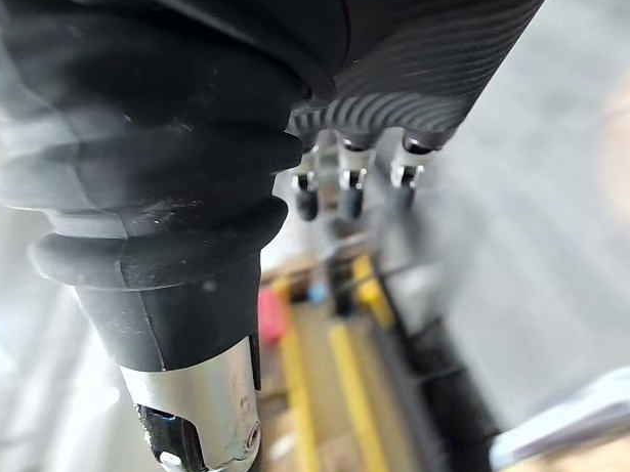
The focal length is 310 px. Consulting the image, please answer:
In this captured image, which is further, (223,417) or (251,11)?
(223,417)

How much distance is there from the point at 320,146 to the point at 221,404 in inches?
5.10

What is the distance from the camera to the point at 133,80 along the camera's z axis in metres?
0.045

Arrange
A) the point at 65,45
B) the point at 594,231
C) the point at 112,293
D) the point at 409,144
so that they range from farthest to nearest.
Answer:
1. the point at 594,231
2. the point at 409,144
3. the point at 112,293
4. the point at 65,45

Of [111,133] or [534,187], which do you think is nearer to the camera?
[111,133]

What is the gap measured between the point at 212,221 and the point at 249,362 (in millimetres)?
45

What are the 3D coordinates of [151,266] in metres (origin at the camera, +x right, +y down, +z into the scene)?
(-0.032, 0.006, 0.060)

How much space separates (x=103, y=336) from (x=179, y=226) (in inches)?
1.47

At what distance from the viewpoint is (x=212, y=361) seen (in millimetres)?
77

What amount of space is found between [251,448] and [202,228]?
2.84 inches

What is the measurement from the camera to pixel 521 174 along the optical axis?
0.961 metres

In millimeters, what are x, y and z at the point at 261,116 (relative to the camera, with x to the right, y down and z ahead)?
(-10, -23, 62)

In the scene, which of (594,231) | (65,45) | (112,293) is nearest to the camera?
(65,45)

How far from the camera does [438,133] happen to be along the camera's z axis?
0.368 feet

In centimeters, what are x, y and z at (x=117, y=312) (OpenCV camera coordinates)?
(-4.3, 1.7, 6.6)

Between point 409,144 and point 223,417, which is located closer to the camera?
point 223,417

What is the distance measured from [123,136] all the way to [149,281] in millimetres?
28

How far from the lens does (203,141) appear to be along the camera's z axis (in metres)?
0.054

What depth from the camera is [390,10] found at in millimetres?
61

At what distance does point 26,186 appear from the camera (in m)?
0.050

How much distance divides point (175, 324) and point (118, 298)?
0.042ft

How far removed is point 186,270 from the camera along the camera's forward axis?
0.063m

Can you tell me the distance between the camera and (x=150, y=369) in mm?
73
